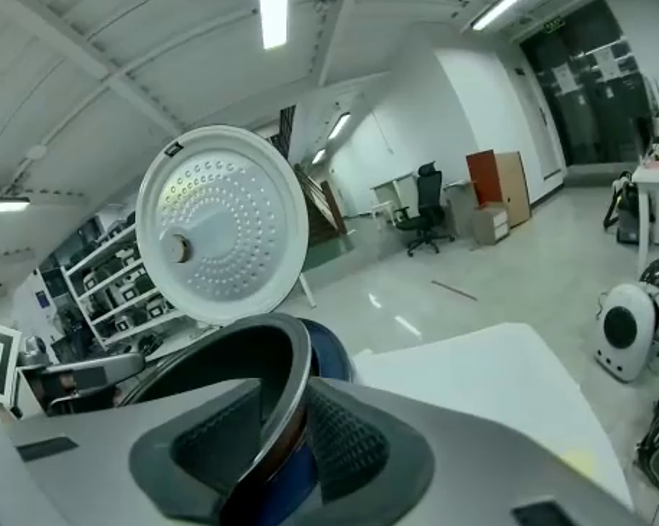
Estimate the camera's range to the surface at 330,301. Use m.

The surface at 330,301 has a depth from the camera of 2.579 metres.

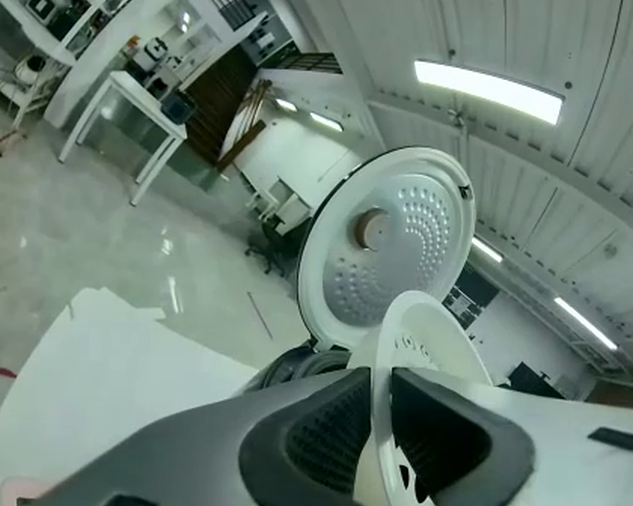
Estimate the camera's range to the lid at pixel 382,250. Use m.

The lid at pixel 382,250 has a depth from the camera of 0.241 metres.

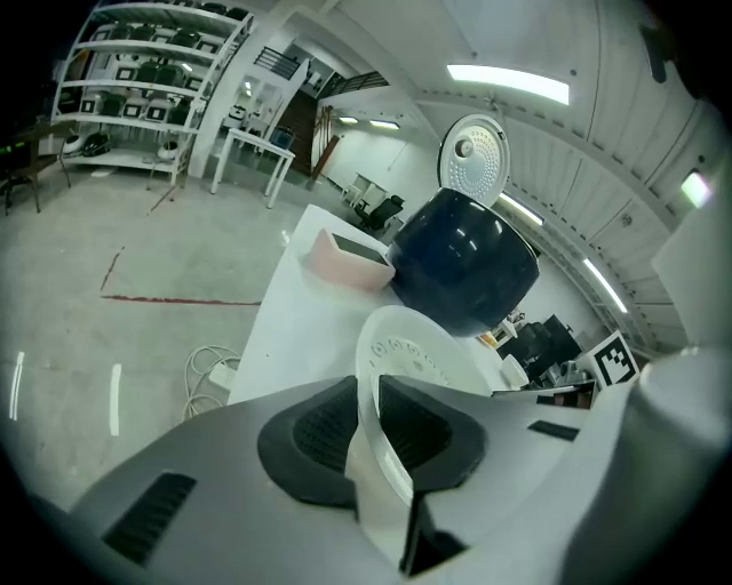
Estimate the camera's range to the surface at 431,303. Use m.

The surface at 431,303 has a depth from the camera of 0.266 metres.

